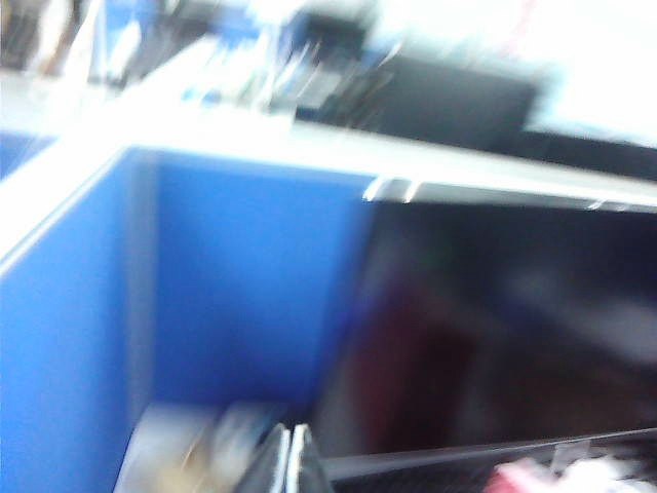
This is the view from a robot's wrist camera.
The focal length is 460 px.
The z-distance from the camera to the spot at pixel <631, 23> is 191.7 cm.
The spot at pixel <508, 71> has a depth from the camera of 80.1 cm.
The estimated distance from the spot at pixel <631, 23> to the spot at pixel <508, 71> is 157.6 cm.
A straight line from the spot at pixel <168, 442> to the spot at pixel <242, 304> would be 25.7 cm long.
The camera's distance to the spot at pixel <512, 457> comes out to 71.0 cm.
From where the picture was taken, the spot at pixel <15, 42> is about 177.8 cm away.
